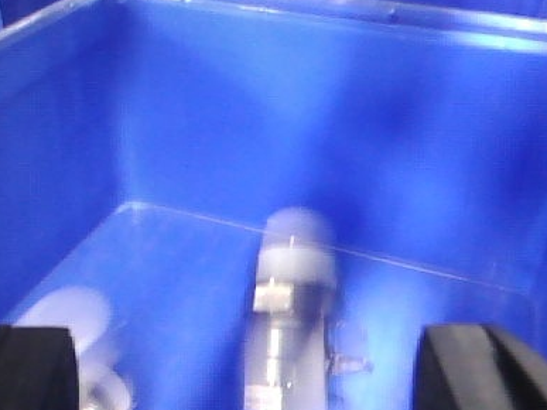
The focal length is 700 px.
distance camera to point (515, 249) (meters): 0.425
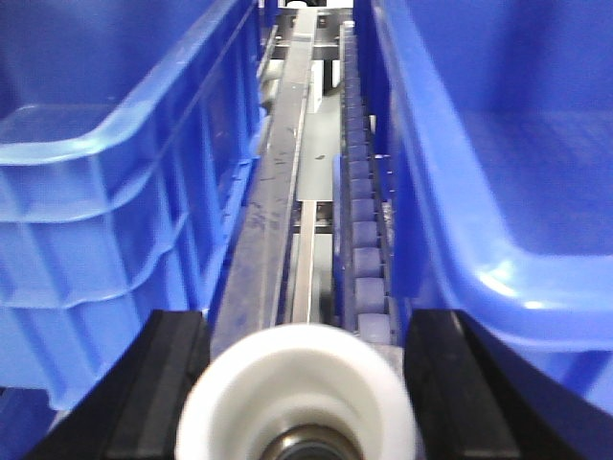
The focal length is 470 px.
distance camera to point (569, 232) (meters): 0.379
